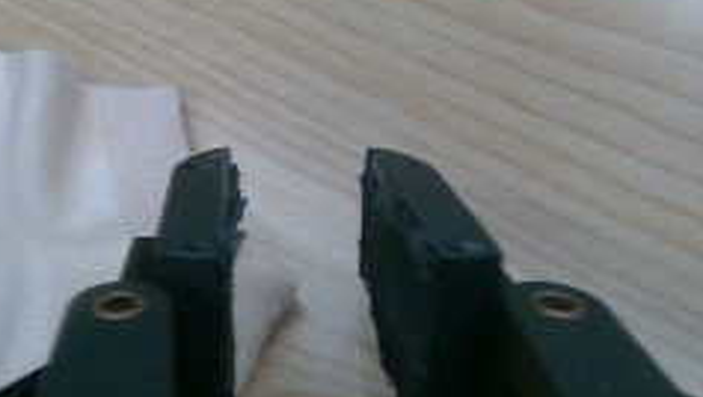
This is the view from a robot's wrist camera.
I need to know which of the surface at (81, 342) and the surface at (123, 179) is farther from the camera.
the surface at (123, 179)
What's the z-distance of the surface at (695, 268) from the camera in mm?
133 millimetres
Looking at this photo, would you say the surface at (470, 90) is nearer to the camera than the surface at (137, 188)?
no
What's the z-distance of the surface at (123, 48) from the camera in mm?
159 millimetres
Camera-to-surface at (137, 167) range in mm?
129 millimetres
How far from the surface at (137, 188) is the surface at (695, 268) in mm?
108 millimetres
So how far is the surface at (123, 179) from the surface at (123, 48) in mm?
48 millimetres
